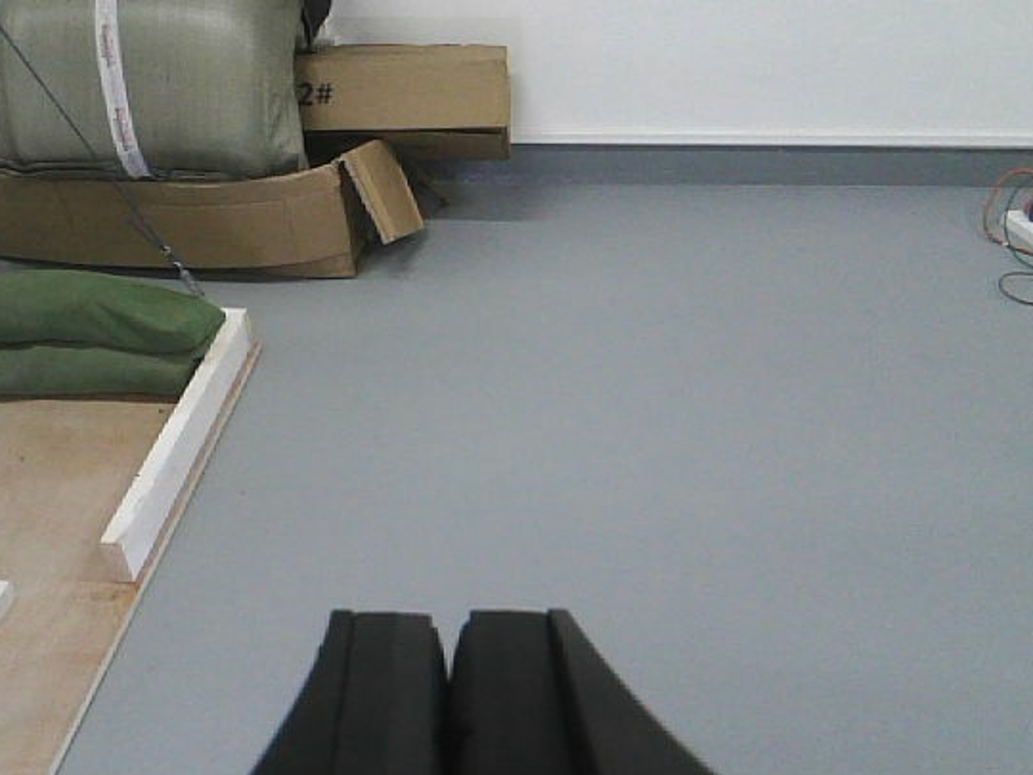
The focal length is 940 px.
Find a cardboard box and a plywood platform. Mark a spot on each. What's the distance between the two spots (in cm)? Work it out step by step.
Cardboard box: at (435, 100), depth ≈ 215.1 cm
Plywood platform: at (4, 488), depth ≈ 154.0 cm
Offset in the image plane ≈ 108.8 cm
Depth offset = 215.1 - 154.0 = 61.1 cm
Distance = √(offset in the image plane² + depth offset²) = √(108.8² + 61.1²) = 124.8 cm
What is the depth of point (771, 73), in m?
2.333
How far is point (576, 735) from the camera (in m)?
0.110
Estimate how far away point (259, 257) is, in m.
2.085
